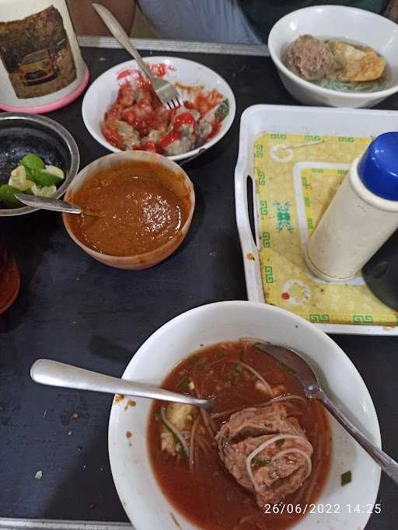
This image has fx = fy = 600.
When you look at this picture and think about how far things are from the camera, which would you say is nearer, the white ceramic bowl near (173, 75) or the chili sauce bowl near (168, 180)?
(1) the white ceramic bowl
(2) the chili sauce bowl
2
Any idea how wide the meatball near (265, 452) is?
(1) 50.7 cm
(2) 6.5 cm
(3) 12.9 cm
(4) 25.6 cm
2
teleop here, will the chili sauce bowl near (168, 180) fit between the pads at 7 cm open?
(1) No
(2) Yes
1
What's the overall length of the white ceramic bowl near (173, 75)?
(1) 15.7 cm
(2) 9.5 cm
1
